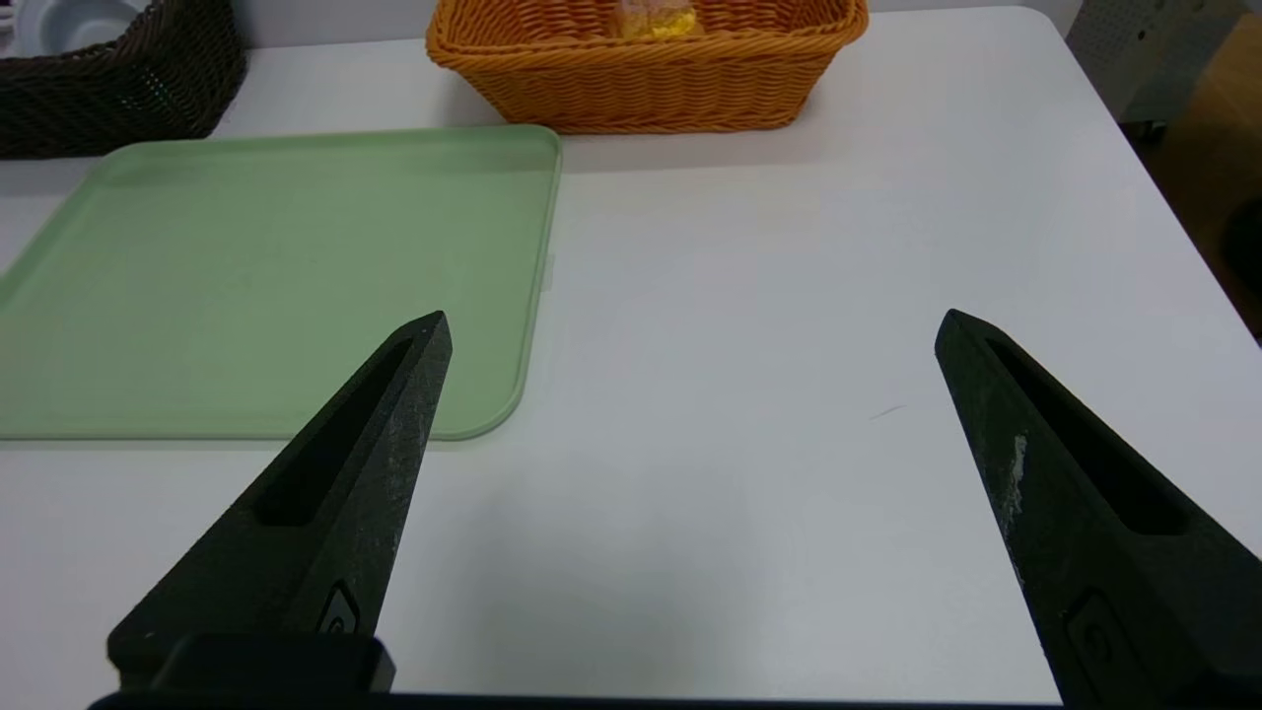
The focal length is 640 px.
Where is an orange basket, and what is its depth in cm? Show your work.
Position in the image: (563, 77)
Opposite edges: (444, 66), (826, 66)
Span in pixels = 826 − 444 = 382 px
True span ≈ 24.8 cm
Distance = focal length × true span ÷ span in pixels = 640 × 24.8 ÷ 382 = 41.5 cm
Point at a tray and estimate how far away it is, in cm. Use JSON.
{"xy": [234, 257], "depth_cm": 44.1}
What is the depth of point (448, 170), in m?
0.475
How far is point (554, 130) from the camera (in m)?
0.489
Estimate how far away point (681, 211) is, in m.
0.435
